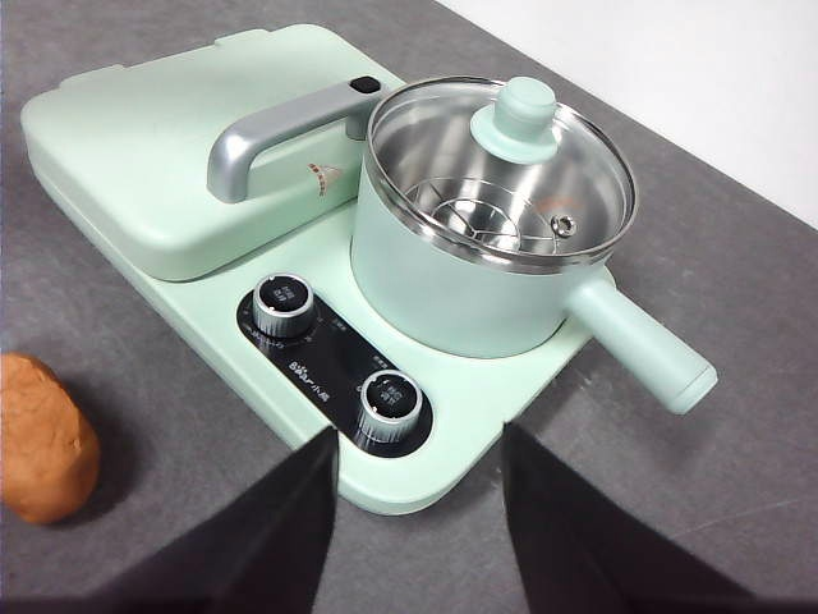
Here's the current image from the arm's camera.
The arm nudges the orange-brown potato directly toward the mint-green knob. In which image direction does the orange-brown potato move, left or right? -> right
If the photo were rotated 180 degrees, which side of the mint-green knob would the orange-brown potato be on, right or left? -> right
